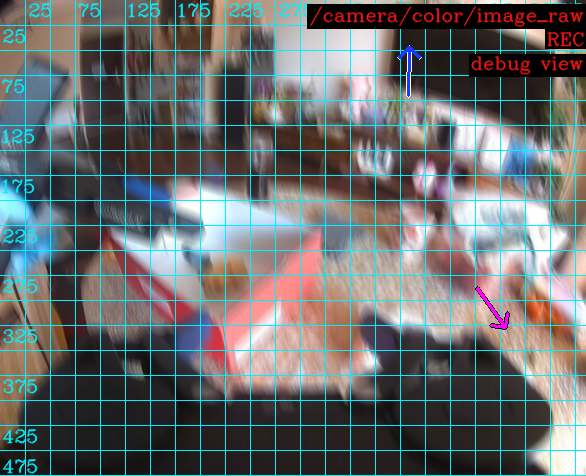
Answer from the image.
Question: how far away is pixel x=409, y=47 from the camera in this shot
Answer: 138.6 centimeters

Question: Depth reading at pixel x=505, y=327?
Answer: 37.9 centimeters

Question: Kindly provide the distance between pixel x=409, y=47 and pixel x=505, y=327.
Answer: 192.1 centimeters

